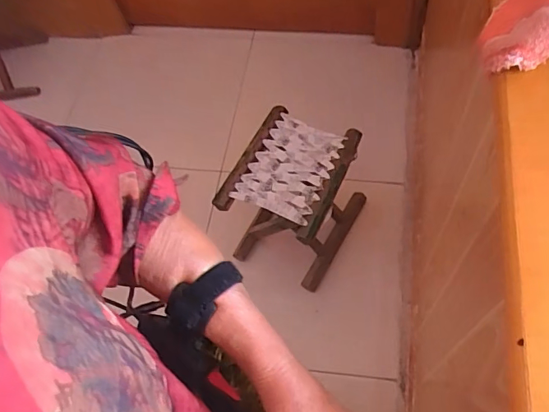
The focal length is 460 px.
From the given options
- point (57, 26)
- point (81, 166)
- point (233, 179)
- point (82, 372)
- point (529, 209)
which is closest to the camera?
point (82, 372)

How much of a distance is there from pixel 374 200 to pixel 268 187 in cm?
34.9

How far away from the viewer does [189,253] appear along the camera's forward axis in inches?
14.01

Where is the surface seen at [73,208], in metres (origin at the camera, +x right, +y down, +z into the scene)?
(-0.113, 0.002, 0.274)

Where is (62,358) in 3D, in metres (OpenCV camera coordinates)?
(-0.091, 0.066, 0.205)

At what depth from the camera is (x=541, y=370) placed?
26.9cm

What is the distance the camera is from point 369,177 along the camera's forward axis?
1.177 meters

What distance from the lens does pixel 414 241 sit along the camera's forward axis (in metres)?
1.054

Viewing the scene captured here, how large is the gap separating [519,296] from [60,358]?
0.882ft

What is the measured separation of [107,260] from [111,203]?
0.145 ft

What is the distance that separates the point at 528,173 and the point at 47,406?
1.087 ft

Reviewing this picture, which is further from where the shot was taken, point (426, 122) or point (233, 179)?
point (426, 122)

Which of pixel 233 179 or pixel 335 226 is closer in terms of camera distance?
pixel 233 179

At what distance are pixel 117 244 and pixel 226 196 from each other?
589 mm

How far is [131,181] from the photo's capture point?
33.5 cm

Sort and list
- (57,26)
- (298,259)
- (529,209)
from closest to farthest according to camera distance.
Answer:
(529,209) → (298,259) → (57,26)

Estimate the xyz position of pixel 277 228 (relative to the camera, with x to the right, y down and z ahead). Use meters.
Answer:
(0.008, 0.051, 1.030)

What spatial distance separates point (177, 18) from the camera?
197.1cm

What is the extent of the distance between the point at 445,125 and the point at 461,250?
0.517m

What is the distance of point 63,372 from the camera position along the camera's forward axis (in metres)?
0.200

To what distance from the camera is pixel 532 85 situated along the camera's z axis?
1.235ft

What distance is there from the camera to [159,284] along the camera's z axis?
1.189 feet
